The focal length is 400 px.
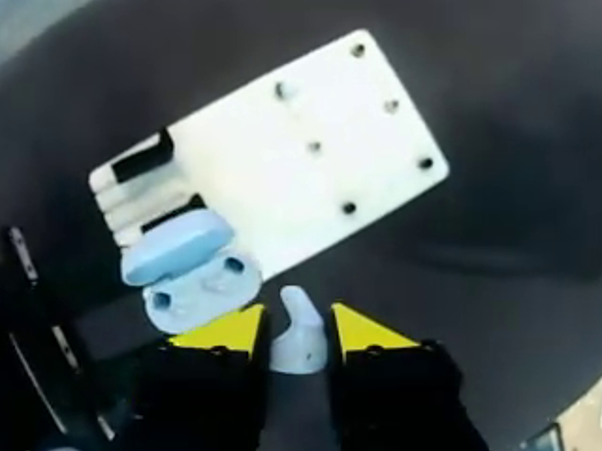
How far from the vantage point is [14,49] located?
1.037 metres

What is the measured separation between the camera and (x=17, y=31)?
3.409 feet

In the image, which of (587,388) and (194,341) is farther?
(587,388)

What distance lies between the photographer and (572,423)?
1.014 m

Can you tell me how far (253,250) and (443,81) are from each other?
9.33 inches

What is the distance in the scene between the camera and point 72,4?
1041 mm

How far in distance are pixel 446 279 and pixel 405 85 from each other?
0.185 m

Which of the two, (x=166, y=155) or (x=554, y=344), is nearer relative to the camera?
(x=166, y=155)

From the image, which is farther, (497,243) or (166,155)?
(497,243)

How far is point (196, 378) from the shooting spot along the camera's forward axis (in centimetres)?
8.3

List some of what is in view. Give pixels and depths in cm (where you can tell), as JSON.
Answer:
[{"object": "small pale earbud", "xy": [298, 331]}, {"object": "open case", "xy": [192, 271], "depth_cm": 15.6}]

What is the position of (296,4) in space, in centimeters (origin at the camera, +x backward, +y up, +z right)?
(-34.3, 21.2, -0.6)

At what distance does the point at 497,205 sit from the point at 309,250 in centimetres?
18.4

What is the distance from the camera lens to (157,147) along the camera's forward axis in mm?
317

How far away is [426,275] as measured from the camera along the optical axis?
1.148ft

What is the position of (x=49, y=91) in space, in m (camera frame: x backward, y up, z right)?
(-0.338, 0.129, -0.264)

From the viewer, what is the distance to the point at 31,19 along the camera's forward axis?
1.040 m

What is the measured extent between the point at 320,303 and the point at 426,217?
12.2 cm
